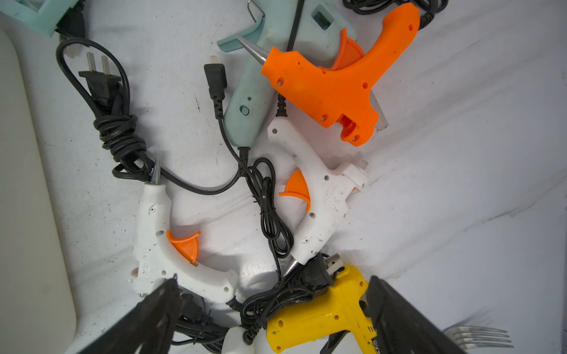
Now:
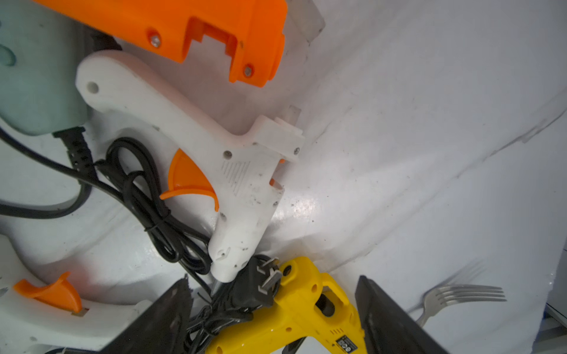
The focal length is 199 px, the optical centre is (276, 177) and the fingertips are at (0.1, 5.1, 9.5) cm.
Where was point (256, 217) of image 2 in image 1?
[333, 220]
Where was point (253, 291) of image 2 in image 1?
[323, 270]
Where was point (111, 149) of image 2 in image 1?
[257, 162]
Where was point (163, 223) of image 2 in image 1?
[273, 212]
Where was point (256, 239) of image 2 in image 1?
[328, 235]
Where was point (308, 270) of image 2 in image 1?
[356, 271]
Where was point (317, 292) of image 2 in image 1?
[363, 288]
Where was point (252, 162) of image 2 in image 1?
[339, 185]
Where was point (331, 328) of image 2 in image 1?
[369, 324]
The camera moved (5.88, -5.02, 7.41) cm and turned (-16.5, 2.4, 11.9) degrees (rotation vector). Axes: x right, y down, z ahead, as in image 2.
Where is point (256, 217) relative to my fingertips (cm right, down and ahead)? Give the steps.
Match in image 1: (333, 220)
Lens distortion: small
Without the rotation = (333, 220) rotated by (16.5, -2.4, -11.9) degrees = (325, 151)
Disparity in x = 325 - 256 = 69 px
Pixels from centre = 325 - 276 = 49 px
Depth = (focal length · move right - pixels from centre · move ahead) / disparity = (199 · 5.88 - 49 · 7.41) / 69 = (1170.12 - 363.09) / 69 = 807.03 / 69 = 11.7 cm
Right of the camera ≈ -1.2 cm
Down from the camera ≈ 2.2 cm
From the fingertips = (right, down, depth) - fingertips = (-1.2, 2.2, 11.7) - (0.1, 5.1, 9.5) = (-1.3, -2.9, 2.2) cm
Would the fingertips close on that exact spot? no
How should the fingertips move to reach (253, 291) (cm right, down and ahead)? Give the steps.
Match in image 1: (323, 270)
Lens distortion: small
Without the rotation = (323, 270) rotated by (16.5, -2.4, -11.9) degrees = (322, 197)
Disparity in y = 197 - 291 = -94 px
Pixels from centre = 197 - 177 = 20 px
Depth = (focal length · move down - pixels from centre · move ahead) / disparity = (199 · (-5.02) - 20 · 7.41) / (-94) = (-998.98 - 148.2) / (-94) = -1147.18 / (-94) = 12.2 cm
Right of the camera ≈ -1.4 cm
Down from the camera ≈ 6.5 cm
From the fingertips = (right, down, depth) - fingertips = (-1.4, 6.5, 12.2) - (0.1, 5.1, 9.5) = (-1.5, 1.4, 2.7) cm
Would the fingertips close on that exact spot? no
